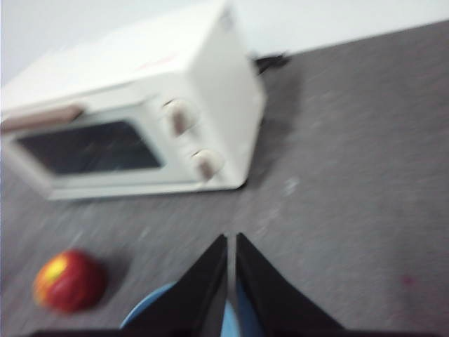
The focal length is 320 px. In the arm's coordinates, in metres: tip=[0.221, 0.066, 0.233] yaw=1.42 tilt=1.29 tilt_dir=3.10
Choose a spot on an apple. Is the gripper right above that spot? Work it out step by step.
Apple: pixel (69, 284)
Going straight down, the gripper lands: below the picture
Offset right in the picture: about -0.250 m
Offset up in the picture: about 0.119 m
Picture right, in the arm's axes = (cos(yaw), sin(yaw)) = (cos(1.42), sin(1.42)) = (0.150, 0.989)
Picture up, in the arm's axes = (-sin(yaw), cos(yaw)) = (-0.989, 0.150)
Move = offset right * picture right + offset up * picture up = -0.250 * (0.150, 0.989) + 0.119 * (-0.989, 0.150) = (-0.155, -0.229) m
New position = tip + move = (0.221, 0.066) + (-0.155, -0.229) = (0.066, -0.163) m
Length of the move = sqrt((-0.155)^2 + (-0.229)^2) = 0.277 m
Lined up (within 0.02 m)? 0.277 >= 0.02, so no
